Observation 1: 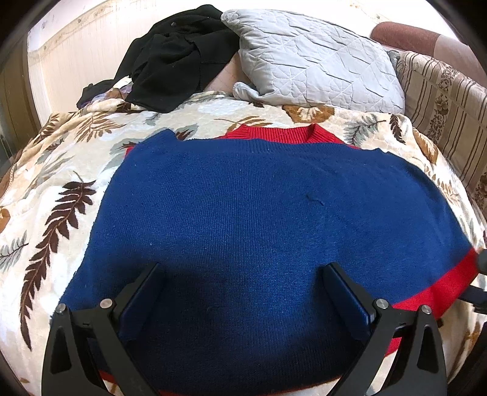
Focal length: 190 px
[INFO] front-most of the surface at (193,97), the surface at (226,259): surface at (226,259)
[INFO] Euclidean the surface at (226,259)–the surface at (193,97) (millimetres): 430
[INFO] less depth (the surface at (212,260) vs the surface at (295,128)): surface at (212,260)
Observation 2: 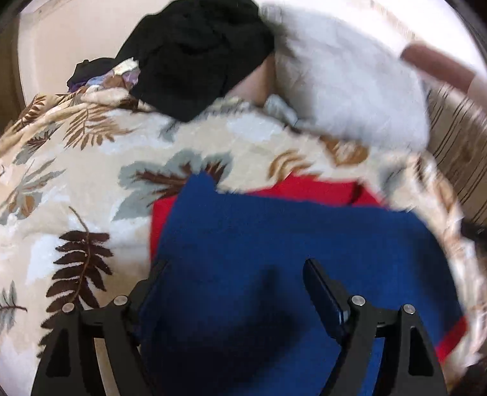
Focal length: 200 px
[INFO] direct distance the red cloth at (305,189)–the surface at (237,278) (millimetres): 143
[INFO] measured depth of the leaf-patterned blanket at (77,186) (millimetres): 175
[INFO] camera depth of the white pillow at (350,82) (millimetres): 312
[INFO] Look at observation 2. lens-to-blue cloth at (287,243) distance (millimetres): 154
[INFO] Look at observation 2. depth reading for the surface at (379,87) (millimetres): 337
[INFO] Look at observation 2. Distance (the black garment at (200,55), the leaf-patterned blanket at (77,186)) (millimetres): 331
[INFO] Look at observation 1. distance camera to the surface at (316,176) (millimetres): 154
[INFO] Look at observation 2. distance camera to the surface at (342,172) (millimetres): 291
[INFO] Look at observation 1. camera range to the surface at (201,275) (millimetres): 100
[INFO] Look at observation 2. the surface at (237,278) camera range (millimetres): 125
